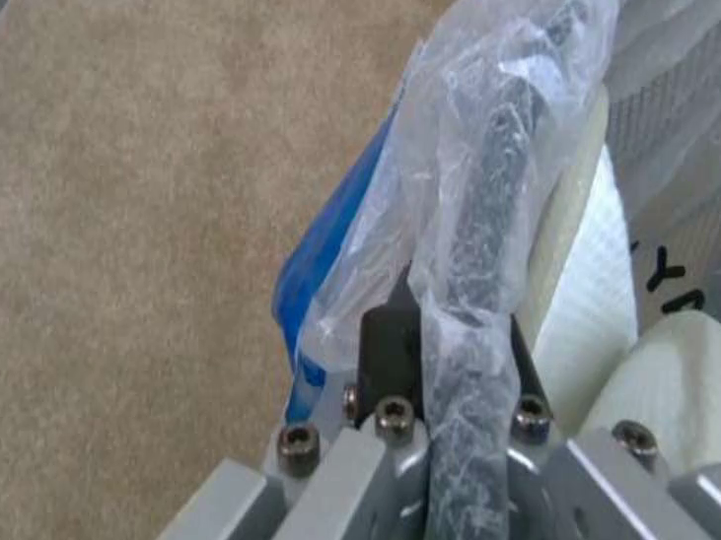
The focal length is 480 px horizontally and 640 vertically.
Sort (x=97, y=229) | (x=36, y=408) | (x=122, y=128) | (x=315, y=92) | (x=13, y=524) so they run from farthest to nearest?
(x=315, y=92) → (x=122, y=128) → (x=97, y=229) → (x=36, y=408) → (x=13, y=524)

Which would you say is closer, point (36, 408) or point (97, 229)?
point (36, 408)

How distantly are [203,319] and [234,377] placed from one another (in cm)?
5.1

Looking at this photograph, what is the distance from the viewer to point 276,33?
597mm

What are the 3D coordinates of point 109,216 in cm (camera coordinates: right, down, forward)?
(-23.3, -3.7, 46.5)

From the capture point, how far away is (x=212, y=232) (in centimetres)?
47.0

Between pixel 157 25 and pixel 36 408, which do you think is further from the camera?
pixel 157 25

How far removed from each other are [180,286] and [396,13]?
0.392m

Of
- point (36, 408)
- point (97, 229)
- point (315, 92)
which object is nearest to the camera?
point (36, 408)

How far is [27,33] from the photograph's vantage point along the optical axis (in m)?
0.555

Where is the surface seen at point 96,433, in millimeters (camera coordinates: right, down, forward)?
(-205, 96, 380)

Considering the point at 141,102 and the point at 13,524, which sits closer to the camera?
the point at 13,524

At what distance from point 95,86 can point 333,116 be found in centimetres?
25.3

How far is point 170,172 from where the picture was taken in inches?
19.43

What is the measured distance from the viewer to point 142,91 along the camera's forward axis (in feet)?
1.754

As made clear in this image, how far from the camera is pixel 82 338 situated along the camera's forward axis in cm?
41.2

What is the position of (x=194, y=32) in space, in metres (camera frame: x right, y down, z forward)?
(-0.192, -0.208, 0.582)

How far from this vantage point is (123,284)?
437 millimetres

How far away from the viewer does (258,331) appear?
432 millimetres

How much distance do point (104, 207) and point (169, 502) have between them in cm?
22.6

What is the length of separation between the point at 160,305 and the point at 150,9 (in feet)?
1.008

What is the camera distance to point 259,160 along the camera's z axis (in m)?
0.513
